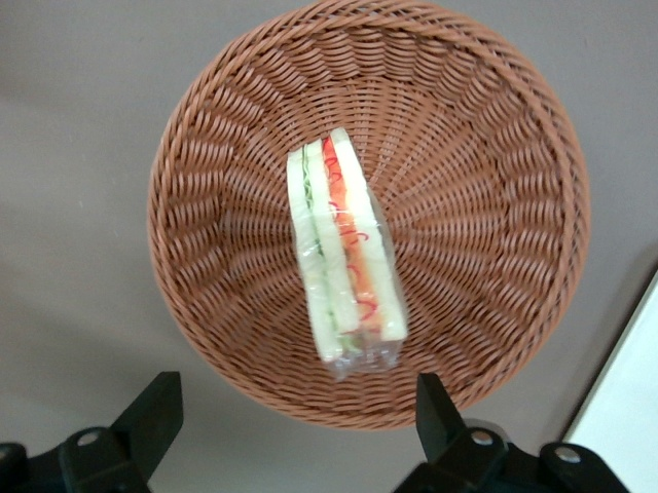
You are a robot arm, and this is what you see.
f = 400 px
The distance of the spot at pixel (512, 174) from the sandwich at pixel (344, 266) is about 15.1 centimeters.
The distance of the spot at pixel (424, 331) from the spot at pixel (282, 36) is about 23.6 centimeters.
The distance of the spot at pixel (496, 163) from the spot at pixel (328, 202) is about 13.7 centimeters.
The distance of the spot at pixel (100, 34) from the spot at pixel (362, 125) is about 20.7 centimeters.
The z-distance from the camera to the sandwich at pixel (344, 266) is 21.8 centimeters.
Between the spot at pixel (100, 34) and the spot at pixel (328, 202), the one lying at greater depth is the spot at pixel (100, 34).
